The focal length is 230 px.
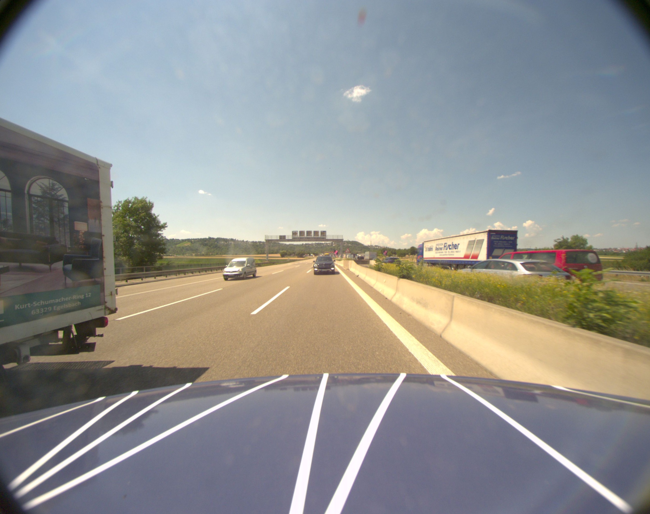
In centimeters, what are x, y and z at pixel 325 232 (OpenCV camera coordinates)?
(-26, -708, 6002)

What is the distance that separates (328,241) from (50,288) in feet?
194

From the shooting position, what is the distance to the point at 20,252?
2.40 m

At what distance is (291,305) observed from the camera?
8108mm

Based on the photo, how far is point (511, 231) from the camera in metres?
19.2

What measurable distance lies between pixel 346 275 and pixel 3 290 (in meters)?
17.8

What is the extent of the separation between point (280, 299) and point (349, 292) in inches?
127

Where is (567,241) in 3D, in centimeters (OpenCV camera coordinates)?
(4323, -322, 4098)

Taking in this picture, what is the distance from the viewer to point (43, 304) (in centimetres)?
258

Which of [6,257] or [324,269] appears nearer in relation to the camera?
[6,257]

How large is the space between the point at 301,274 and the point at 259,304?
14011 millimetres

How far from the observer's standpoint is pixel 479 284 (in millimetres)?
5067

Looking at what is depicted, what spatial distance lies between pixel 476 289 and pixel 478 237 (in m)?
20.4

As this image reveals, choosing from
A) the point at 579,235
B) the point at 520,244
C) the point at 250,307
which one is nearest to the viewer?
the point at 250,307

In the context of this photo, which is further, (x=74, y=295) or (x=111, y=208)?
(x=111, y=208)

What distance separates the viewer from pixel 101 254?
3257 mm

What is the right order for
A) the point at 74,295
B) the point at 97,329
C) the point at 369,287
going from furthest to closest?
the point at 369,287, the point at 97,329, the point at 74,295

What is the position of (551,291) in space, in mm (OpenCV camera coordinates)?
(3953, 552, 4012)

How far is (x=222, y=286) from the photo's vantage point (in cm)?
1443

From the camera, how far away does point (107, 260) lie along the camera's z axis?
3339mm

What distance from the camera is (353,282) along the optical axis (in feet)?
47.8

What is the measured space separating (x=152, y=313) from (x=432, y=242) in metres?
31.2

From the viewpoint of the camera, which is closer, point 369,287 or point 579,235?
point 369,287
